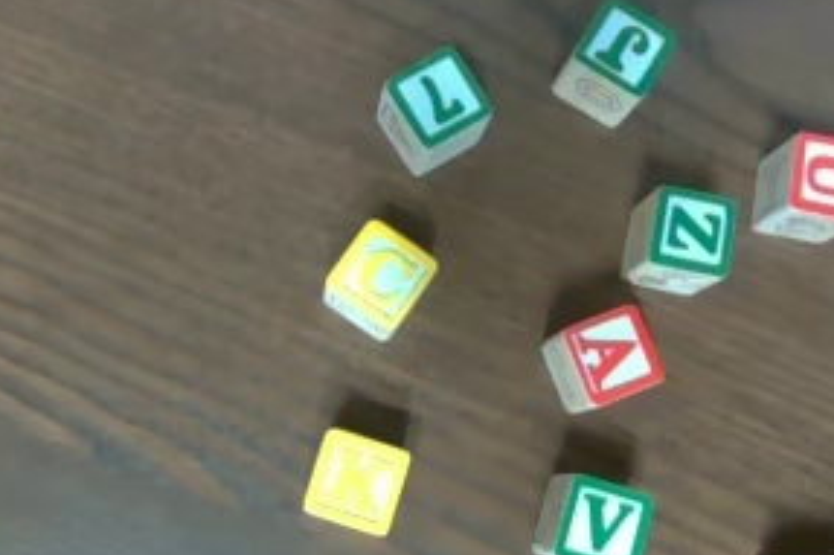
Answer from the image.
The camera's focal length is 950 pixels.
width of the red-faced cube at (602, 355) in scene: 3.8 cm
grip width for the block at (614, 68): 3.1 cm
